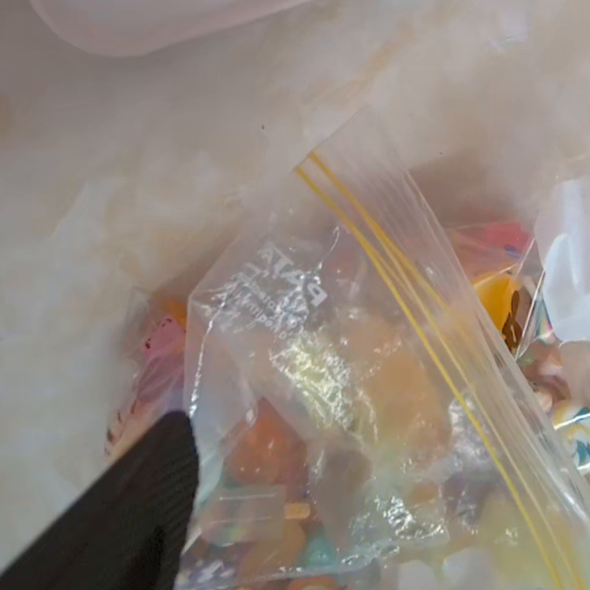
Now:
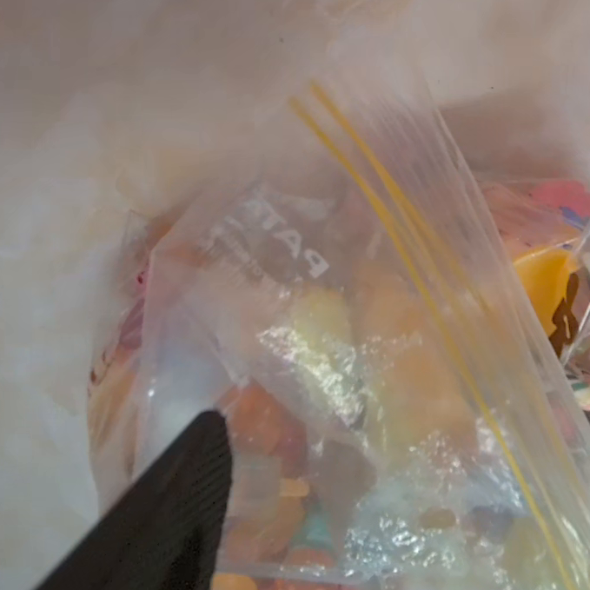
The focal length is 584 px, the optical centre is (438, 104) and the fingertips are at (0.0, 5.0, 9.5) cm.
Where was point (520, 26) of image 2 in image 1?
[460, 102]
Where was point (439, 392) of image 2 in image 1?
[420, 385]
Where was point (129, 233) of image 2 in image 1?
[133, 307]
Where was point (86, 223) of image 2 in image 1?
[92, 302]
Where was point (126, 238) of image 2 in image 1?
[130, 312]
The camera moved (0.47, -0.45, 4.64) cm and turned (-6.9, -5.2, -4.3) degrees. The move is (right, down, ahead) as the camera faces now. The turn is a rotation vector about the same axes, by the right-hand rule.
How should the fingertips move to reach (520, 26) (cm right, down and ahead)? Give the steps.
Match in image 1: (460, 102)
Lens distortion: small
With the camera's turn undone = (460, 102) rotated by (6.9, 5.2, 4.3) degrees = (517, 35)
Parallax in y = 35 - 26 = 9 px, too small to triangulate
Estimated depth ≈ 21.6 cm
Right of the camera ≈ 3.1 cm
Down from the camera ≈ -2.7 cm
Offset = (right, down, depth) - fingertips = (3.1, -2.7, 21.6) - (0.0, 5.0, 9.5) = (3.1, -7.7, 12.1) cm
Between the fingers? no
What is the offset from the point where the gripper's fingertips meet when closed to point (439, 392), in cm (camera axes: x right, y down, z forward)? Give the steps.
Match in image 1: (420, 385)
Lens distortion: small
With the camera's turn undone = (420, 385) rotated by (6.9, 5.2, 4.3) degrees = (455, 303)
Parallax in y = 303 - 392 = -89 px
Pixels from centre = 303 - 104 = 199 px
Depth = (focal length * move down - pixels from centre * move ahead) / parallax = (584 * (-0.45) - 199 * 4.64) / (-89) = (-262.8 - 923.36) / (-89) = -1186.16 / (-89) = 13.3 cm
Right of the camera ≈ 0.0 cm
Down from the camera ≈ 6.2 cm
Offset = (right, down, depth) - fingertips = (0.0, 6.2, 13.3) - (0.0, 5.0, 9.5) = (0.0, 1.2, 3.8) cm
Between the fingers? no
